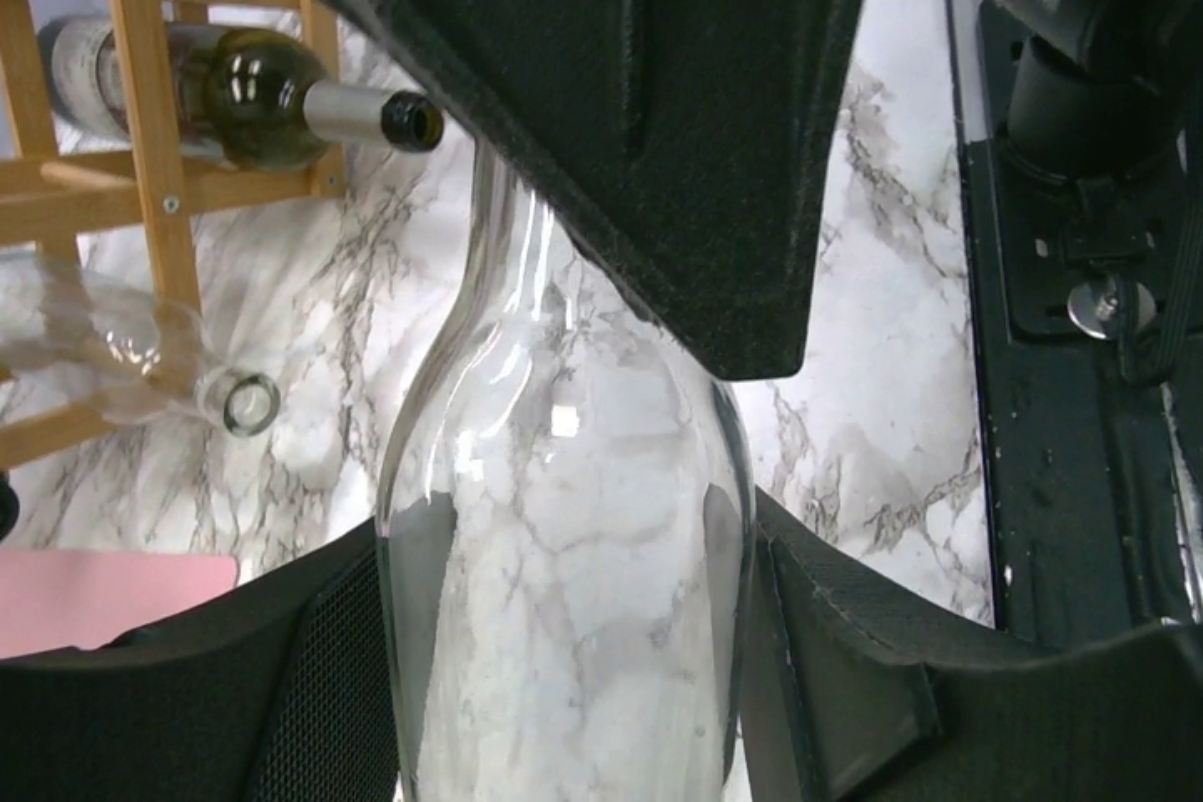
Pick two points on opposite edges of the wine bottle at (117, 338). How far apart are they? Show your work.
True size ≈ 6.3 cm
Edge pixels: (91, 406), (136, 289)
Size in pixels = √((136 − 91)² + (406 − 289)²) = 125 px
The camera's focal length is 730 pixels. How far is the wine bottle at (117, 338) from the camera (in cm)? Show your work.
Distance = focal length × true size ÷ size in pixels = 730 × 6.3 ÷ 125 = 36.8 cm
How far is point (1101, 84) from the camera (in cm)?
26.7
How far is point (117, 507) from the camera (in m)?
0.411
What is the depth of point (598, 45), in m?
0.073
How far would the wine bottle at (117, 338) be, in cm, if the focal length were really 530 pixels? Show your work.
Distance = focal length × true size ÷ size in pixels = 530 × 6.3 ÷ 125 = 26.7 cm
